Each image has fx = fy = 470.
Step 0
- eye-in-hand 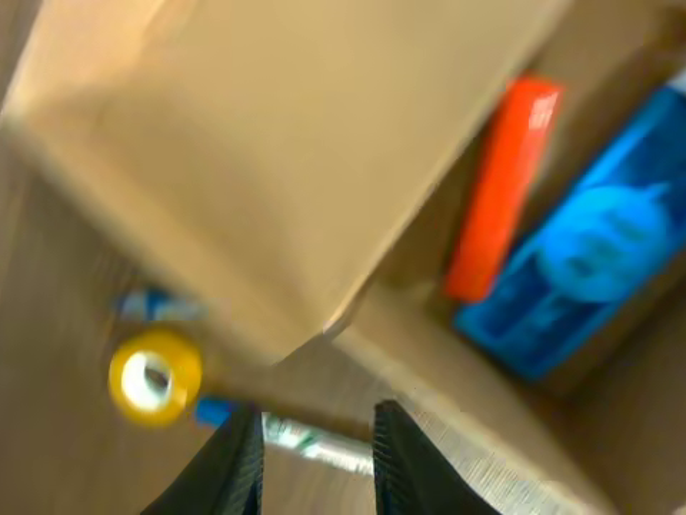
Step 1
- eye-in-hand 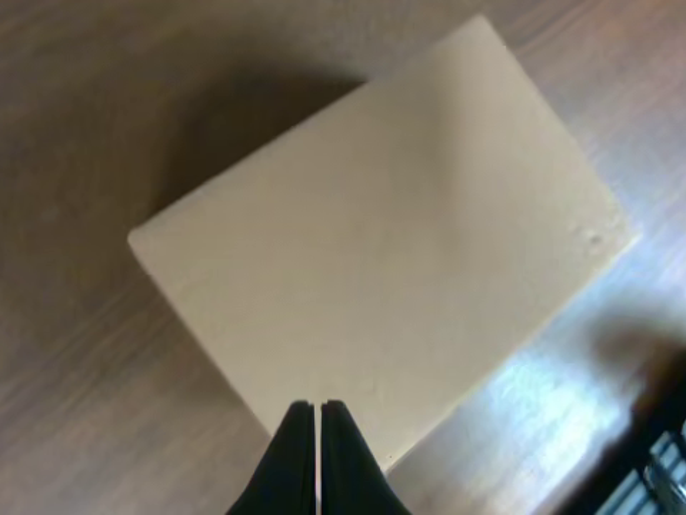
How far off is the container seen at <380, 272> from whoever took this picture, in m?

0.210 m

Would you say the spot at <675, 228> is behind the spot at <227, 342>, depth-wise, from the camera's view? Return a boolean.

true

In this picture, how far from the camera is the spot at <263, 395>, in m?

0.193 m

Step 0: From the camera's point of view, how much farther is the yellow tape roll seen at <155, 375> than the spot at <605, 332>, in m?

0.040 m

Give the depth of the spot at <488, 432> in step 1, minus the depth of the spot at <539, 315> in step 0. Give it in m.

0.128 m

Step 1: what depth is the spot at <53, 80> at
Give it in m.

0.252 m

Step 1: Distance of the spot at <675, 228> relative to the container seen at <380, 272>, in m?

0.355 m

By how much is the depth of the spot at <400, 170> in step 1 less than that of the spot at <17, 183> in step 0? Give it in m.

0.080 m

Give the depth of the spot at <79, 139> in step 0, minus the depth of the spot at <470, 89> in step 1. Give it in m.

-0.050 m

